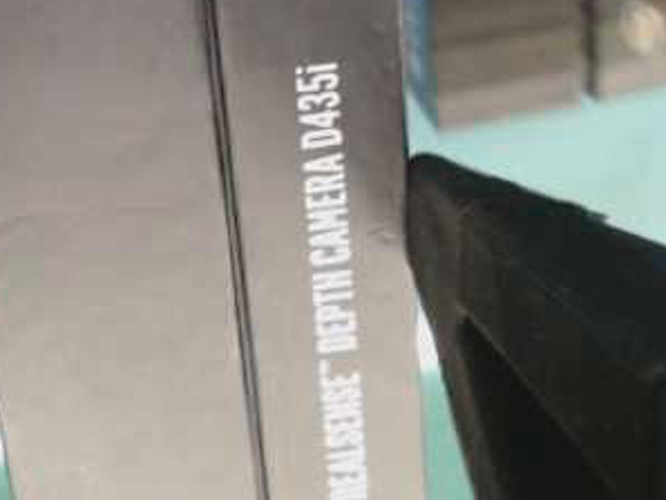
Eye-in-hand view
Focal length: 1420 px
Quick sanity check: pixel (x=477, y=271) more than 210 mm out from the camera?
no
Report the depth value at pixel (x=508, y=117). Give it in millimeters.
301 mm or so.
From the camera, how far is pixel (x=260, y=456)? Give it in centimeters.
Pixel (x=260, y=456) sits about 17.4 cm away.
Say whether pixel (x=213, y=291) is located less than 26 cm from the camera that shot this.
yes
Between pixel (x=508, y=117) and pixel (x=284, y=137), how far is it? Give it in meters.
About 0.151 m, straight-line.
